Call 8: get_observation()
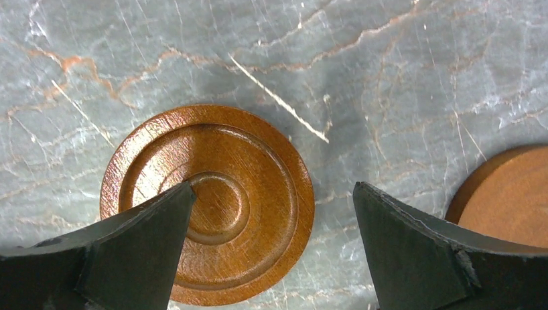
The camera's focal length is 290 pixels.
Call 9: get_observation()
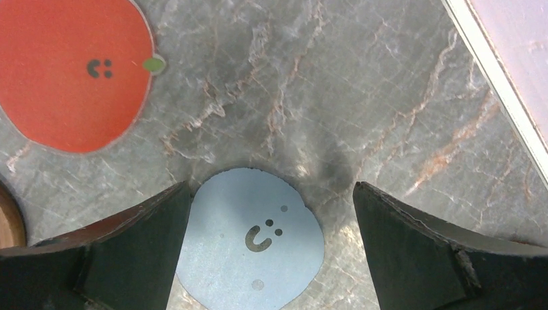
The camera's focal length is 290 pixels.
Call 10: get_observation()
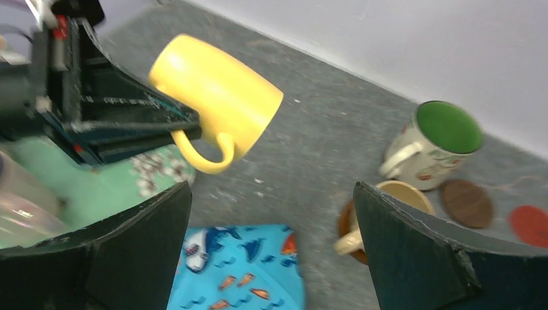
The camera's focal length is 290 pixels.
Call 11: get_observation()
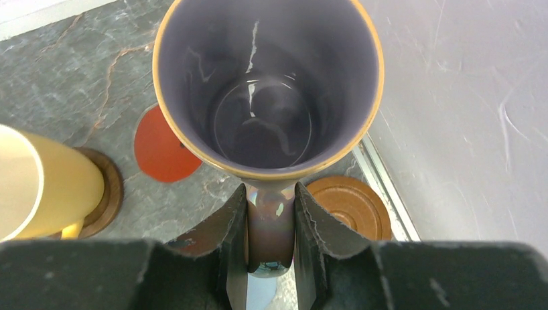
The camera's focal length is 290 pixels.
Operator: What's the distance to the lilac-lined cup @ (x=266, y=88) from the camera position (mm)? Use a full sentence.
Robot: The z-distance from the camera to the lilac-lined cup @ (x=266, y=88) is 162 millimeters.
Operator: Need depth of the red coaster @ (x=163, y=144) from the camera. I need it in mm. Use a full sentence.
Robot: In camera coordinates, the red coaster @ (x=163, y=144) has a depth of 296 millimeters.
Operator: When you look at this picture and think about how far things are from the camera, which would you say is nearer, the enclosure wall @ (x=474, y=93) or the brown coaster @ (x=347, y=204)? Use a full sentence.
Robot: The enclosure wall @ (x=474, y=93) and the brown coaster @ (x=347, y=204) differ in depth, and the closer of them is the enclosure wall.
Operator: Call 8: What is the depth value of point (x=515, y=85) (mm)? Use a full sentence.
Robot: Point (x=515, y=85) sits 160 millimeters from the camera.
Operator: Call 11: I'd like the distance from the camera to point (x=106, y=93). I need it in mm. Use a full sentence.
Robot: Measured from the camera, point (x=106, y=93) is 298 millimeters away.
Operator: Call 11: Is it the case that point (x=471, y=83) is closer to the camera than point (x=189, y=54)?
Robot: Nope
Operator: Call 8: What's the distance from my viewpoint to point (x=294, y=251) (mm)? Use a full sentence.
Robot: Seen from the camera, point (x=294, y=251) lies at a depth of 155 millimeters.
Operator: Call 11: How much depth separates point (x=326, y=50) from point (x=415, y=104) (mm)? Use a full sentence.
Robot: Relative to point (x=326, y=50), point (x=415, y=104) is further back by 127 millimeters.
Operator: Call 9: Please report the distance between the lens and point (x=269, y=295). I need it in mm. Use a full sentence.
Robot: Point (x=269, y=295) sits 165 millimeters from the camera.
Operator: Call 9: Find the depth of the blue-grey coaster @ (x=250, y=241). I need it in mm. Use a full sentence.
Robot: The z-distance from the camera to the blue-grey coaster @ (x=250, y=241) is 159 millimeters.
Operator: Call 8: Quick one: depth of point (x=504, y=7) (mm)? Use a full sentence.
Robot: The depth of point (x=504, y=7) is 153 millimeters.
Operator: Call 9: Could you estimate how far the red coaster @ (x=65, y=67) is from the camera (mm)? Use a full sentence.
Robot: The red coaster @ (x=65, y=67) appears at a camera distance of 140 millimeters.
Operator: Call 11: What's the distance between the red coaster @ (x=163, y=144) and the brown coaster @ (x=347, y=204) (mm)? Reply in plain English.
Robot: Straight-line distance, the red coaster @ (x=163, y=144) to the brown coaster @ (x=347, y=204): 197 millimeters.
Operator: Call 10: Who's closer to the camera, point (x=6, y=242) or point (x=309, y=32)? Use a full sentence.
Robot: Looking at point (x=6, y=242) and point (x=309, y=32), the camera sits closer to point (x=6, y=242).
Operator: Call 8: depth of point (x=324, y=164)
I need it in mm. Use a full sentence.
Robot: The range from the camera to point (x=324, y=164) is 161 millimeters.
